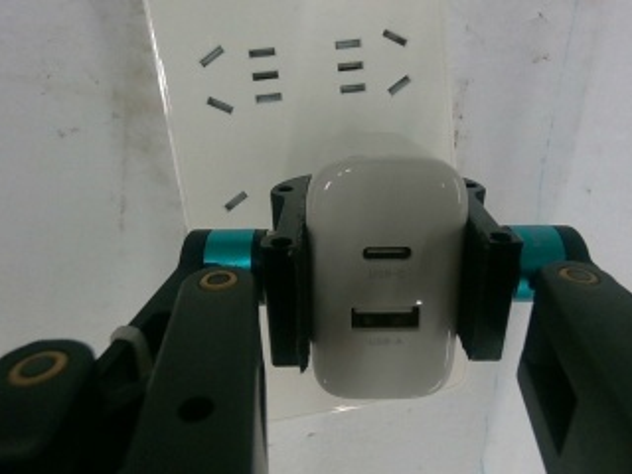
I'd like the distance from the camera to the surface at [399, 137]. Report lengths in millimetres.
131
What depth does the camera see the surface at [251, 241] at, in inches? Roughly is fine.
3
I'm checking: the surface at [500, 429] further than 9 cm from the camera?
Yep.
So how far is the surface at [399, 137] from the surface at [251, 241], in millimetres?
68
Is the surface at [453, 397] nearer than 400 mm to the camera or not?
Yep.
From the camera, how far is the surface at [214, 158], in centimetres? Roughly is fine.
13
